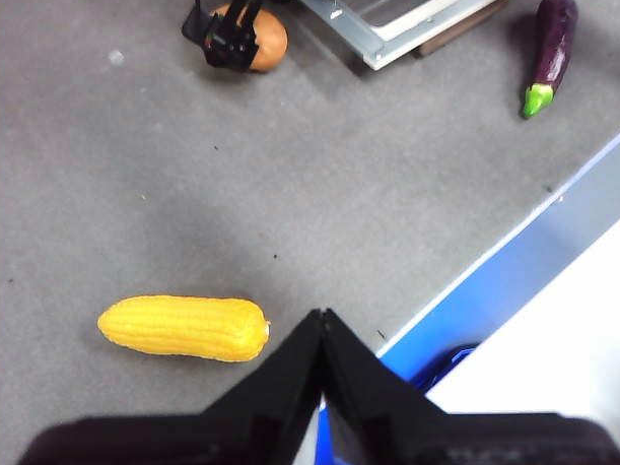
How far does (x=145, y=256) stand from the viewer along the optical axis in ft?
1.384

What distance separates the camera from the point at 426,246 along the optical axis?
41.6 cm

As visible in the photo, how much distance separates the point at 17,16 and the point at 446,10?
499 mm

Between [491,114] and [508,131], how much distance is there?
0.026 meters

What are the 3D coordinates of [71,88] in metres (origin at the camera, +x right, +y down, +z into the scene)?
(-0.258, -0.155, 0.507)

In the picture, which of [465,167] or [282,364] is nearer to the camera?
[282,364]

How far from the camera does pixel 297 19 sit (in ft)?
1.777

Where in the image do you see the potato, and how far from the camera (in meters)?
(261, 39), 0.469 meters

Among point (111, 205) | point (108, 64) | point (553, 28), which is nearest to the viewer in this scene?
point (111, 205)

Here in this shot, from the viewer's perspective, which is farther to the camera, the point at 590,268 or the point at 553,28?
the point at 553,28

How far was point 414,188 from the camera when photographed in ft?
1.448

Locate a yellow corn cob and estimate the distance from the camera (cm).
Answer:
(184,329), 34.9 cm

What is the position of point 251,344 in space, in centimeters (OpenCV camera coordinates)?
(-4.4, 8.5, 34.9)

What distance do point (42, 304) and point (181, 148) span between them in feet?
0.621

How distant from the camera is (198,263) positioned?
41.7 centimetres

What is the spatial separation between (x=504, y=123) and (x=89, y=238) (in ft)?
1.379

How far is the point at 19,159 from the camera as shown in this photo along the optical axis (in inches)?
18.55

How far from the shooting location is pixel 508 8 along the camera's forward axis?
536 millimetres

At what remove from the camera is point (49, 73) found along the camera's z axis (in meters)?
0.517
